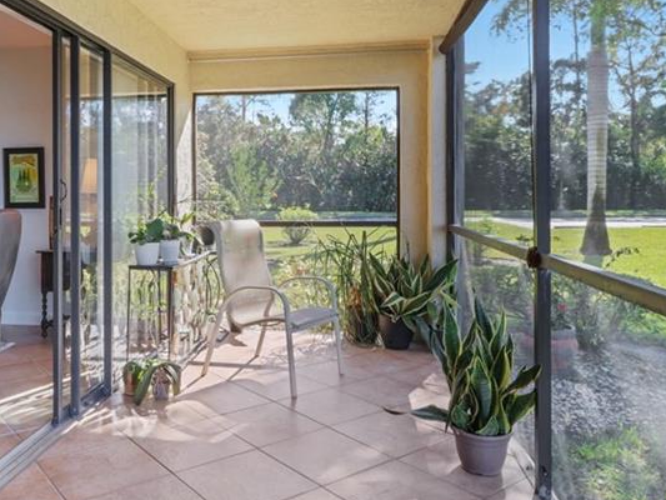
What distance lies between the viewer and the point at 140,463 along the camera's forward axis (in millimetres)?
2390

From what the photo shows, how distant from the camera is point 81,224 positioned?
2.80 m

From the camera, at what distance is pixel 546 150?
2180 mm

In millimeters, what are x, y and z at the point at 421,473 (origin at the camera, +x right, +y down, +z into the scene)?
(345, 912, 2438)

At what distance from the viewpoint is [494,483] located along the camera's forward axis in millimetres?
2388

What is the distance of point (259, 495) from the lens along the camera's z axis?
7.18ft

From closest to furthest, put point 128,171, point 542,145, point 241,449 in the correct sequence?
point 542,145
point 241,449
point 128,171

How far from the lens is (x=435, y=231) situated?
178 inches

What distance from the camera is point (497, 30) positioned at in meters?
3.12

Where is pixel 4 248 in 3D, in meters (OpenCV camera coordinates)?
(-1.83, -0.01, 2.90)

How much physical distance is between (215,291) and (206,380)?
118 cm

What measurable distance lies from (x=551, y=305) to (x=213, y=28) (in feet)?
9.95

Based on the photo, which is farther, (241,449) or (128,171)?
(128,171)

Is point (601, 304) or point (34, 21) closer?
point (601, 304)

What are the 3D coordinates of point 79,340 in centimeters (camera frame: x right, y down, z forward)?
(-133, 47, 280)

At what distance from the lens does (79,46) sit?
2.71 m

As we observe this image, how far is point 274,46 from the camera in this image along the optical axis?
460cm

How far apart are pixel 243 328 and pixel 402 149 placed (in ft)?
6.88

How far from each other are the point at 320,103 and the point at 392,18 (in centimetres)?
113

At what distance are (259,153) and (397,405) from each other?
103 inches

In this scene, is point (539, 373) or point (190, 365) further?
point (190, 365)

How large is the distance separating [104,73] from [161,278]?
4.49 ft

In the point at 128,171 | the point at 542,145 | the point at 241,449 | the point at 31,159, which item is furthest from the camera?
the point at 31,159
